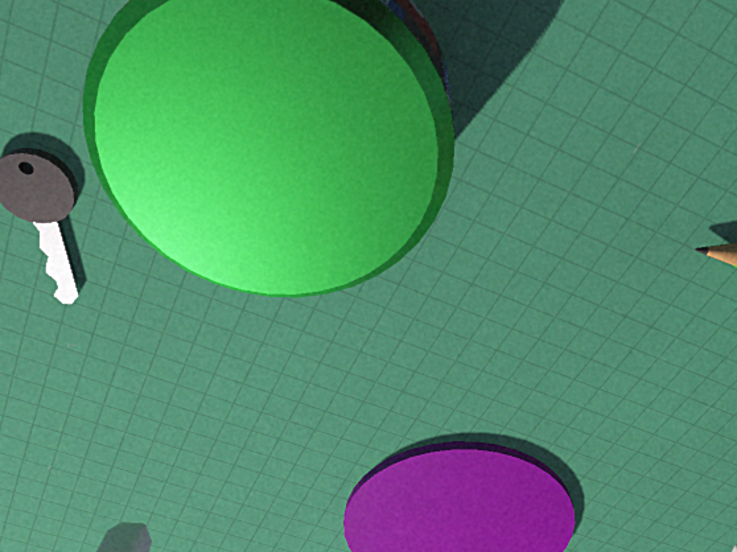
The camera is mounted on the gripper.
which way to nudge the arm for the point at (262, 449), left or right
Left
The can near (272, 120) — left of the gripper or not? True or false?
True
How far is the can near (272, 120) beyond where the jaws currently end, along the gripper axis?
3.4 inches
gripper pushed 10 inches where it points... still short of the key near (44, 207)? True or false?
False
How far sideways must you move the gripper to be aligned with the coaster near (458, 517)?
Right by 0.3 inches
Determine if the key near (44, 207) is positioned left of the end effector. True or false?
True
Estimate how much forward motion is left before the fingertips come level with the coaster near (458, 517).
4.5 inches
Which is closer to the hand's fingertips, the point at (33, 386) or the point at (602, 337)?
The point at (602, 337)
